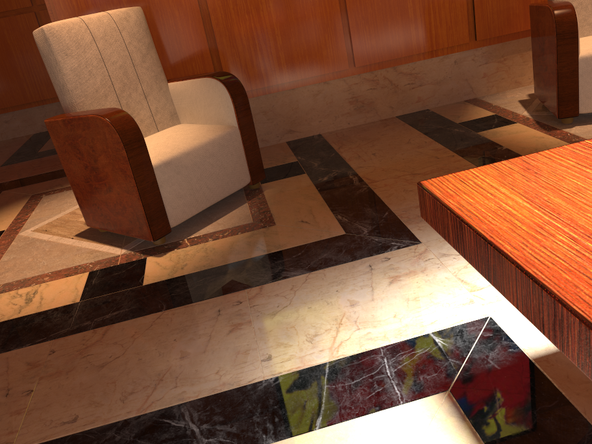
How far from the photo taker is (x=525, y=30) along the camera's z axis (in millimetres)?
3572

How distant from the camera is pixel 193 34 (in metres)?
3.23

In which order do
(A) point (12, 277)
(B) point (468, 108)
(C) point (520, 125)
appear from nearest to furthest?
(A) point (12, 277) → (C) point (520, 125) → (B) point (468, 108)

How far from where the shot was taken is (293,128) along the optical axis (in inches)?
141

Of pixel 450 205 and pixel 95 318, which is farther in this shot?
pixel 95 318

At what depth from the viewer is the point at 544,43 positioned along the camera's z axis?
295cm

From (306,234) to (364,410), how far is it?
1.02 m

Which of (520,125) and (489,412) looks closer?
(489,412)

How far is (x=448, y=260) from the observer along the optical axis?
6.36 ft

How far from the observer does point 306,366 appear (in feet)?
5.20

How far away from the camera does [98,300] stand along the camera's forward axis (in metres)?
2.16

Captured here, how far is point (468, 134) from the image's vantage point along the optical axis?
3.09m

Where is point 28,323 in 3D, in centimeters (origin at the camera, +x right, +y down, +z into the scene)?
(-96, 36, 210)

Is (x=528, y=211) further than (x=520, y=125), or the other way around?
(x=520, y=125)

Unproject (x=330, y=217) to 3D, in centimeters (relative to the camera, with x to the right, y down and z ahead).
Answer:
(14, -2, 243)

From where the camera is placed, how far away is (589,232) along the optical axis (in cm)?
90

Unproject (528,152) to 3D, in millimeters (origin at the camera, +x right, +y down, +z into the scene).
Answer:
(1097, -326, 2682)

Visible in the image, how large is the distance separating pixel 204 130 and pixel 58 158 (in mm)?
2132

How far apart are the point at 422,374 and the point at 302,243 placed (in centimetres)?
90

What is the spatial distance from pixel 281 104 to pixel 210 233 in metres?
1.29

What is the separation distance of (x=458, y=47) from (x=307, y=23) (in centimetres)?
99

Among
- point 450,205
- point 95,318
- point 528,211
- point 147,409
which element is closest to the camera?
point 528,211

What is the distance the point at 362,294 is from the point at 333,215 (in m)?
0.65
